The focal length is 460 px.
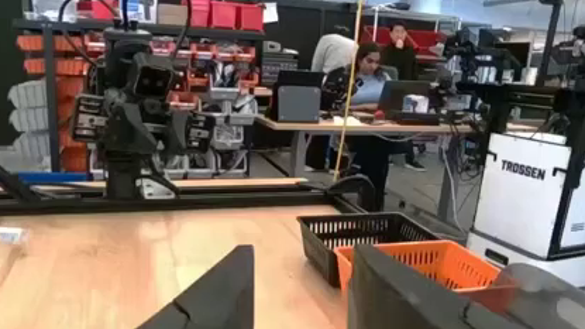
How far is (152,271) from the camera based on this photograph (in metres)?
0.530

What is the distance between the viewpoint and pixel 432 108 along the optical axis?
3002 mm

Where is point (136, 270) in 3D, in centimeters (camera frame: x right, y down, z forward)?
(-18.9, 12.7, 53.0)

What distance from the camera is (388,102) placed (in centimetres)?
301.9

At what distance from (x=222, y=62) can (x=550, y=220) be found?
1802 mm

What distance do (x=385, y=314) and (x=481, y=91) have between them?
2737 millimetres

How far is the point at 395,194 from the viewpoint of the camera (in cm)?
378.8

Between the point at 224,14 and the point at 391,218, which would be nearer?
the point at 391,218

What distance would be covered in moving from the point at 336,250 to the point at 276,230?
0.211 meters

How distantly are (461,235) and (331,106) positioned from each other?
4.002 feet

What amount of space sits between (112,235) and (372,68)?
3066mm

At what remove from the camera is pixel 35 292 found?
460mm

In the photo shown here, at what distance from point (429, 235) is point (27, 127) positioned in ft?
8.667

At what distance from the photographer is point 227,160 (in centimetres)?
243.4

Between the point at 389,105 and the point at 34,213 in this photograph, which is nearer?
the point at 34,213

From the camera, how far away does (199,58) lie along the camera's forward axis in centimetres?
231.0

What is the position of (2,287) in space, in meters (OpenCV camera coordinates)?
(-0.316, 0.133, 0.463)

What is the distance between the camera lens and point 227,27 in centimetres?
229.6

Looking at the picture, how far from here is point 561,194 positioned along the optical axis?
2259 millimetres

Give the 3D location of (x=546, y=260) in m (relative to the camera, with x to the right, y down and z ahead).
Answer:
(1.257, 0.480, 2.338)

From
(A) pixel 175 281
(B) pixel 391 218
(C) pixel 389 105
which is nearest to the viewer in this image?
(A) pixel 175 281

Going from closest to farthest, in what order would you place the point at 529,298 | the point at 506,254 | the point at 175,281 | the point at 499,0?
the point at 529,298 → the point at 175,281 → the point at 506,254 → the point at 499,0

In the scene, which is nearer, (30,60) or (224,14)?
(224,14)
